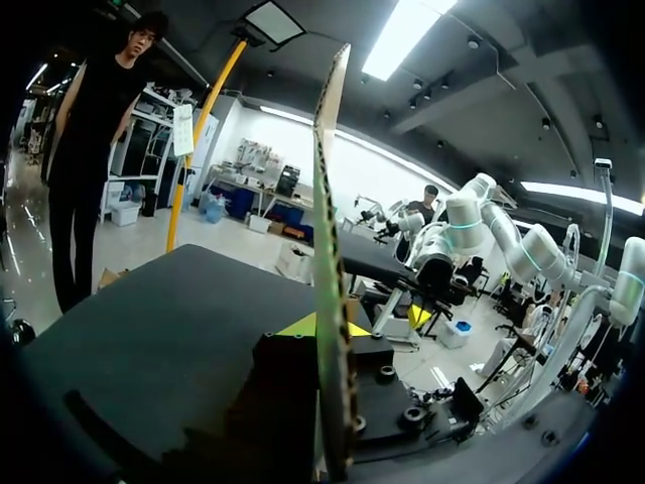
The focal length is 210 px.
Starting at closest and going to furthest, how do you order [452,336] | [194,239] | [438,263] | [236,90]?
[438,263] < [452,336] < [194,239] < [236,90]

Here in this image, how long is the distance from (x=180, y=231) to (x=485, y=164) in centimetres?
626.0

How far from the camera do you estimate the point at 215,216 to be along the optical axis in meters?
3.340

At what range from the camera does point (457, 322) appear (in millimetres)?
2172

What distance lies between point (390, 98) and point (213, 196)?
3.756 meters

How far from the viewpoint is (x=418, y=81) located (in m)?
2.375

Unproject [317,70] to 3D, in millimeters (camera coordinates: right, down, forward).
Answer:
(-120, -3089, 3067)

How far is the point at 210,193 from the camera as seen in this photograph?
375.1 centimetres

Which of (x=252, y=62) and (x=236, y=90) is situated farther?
(x=236, y=90)

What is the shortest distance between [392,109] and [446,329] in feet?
13.396

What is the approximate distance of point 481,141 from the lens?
3.060 m

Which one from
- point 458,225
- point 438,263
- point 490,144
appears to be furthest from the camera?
point 490,144

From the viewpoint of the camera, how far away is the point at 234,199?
13.518 feet

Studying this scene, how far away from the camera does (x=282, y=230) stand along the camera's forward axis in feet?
13.909

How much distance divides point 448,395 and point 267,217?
4.234 m

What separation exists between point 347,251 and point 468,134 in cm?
375.9

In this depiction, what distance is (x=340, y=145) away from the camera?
459.5 cm

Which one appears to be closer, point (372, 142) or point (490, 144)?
point (490, 144)

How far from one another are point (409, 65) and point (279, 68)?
2602 mm

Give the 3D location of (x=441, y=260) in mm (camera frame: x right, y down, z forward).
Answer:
(239, 49, 385)

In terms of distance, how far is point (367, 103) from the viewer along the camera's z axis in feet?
12.596

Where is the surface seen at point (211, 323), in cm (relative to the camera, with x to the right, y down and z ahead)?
(-23.4, 17.9, 37.0)

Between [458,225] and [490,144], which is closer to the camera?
[458,225]
